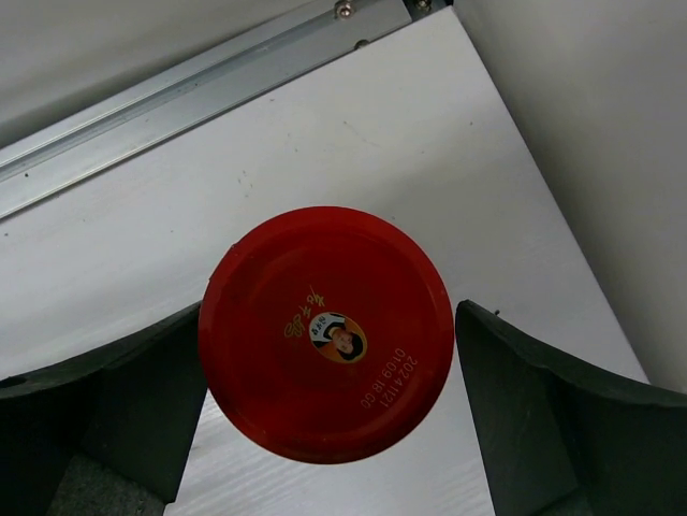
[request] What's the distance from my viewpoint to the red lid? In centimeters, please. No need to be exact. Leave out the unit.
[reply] 11
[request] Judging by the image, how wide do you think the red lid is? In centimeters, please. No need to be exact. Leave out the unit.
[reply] 6
